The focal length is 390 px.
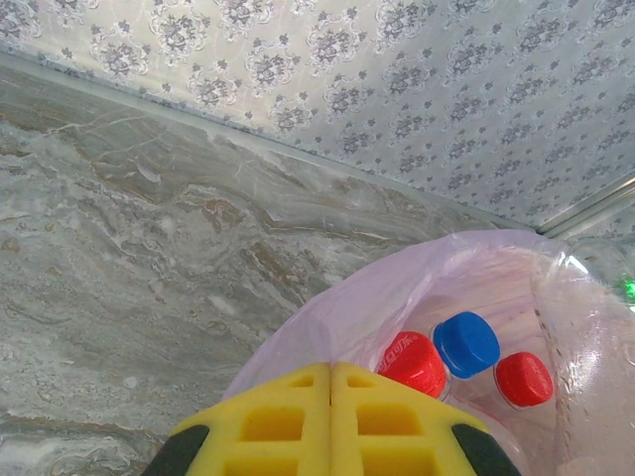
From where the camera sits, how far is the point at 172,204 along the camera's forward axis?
454mm

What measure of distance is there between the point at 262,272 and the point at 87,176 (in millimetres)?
219

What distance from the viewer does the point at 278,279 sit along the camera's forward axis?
473mm

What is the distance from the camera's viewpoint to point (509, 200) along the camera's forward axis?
797 mm

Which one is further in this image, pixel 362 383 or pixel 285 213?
pixel 285 213

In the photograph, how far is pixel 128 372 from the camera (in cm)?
34.7

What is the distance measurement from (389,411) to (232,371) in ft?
1.157

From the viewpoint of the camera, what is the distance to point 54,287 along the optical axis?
352 millimetres

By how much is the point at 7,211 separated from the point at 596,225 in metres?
0.983

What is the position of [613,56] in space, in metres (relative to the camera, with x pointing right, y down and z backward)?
(0.399, -0.250, -0.528)

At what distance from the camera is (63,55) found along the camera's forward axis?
1.556ft

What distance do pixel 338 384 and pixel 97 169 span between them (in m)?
0.449

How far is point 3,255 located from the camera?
0.346 m

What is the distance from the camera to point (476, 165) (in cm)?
69.7

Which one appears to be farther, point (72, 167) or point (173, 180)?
point (173, 180)

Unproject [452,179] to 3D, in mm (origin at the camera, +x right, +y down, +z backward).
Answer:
(244, -110, -728)

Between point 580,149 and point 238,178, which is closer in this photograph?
point 238,178
